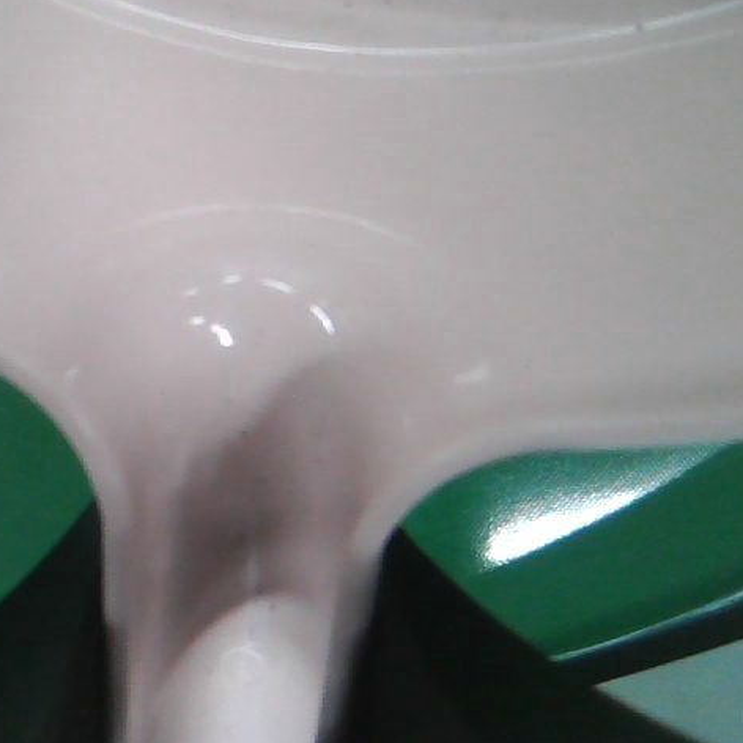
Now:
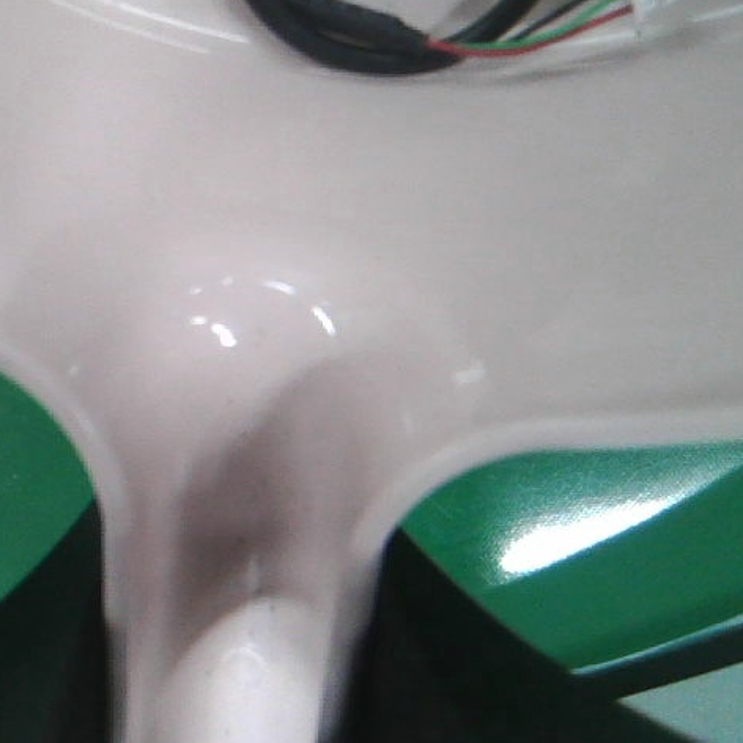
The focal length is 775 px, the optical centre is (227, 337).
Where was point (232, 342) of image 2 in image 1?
[230, 342]
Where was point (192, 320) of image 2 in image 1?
[191, 320]
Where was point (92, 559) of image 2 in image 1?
on the gripper
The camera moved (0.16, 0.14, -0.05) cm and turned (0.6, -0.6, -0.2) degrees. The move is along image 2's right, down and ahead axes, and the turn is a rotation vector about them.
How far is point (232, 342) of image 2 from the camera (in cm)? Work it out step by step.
Match in image 1: (230, 342)
Lens distortion: small
Without the rotation = (230, 342) rotated by (-0.6, 0.6, 0.2) degrees = (238, 350)
Shift in y = 350 - 342 = 8 px, too small to triangulate
Depth: about 12.8 cm
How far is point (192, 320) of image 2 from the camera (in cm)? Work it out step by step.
Match in image 1: (191, 320)
Lens distortion: small
Without the rotation = (191, 320) rotated by (-0.6, 0.6, 0.2) degrees = (199, 328)
Shift in y = 328 - 320 = 8 px, too small to triangulate
Depth: about 12.9 cm
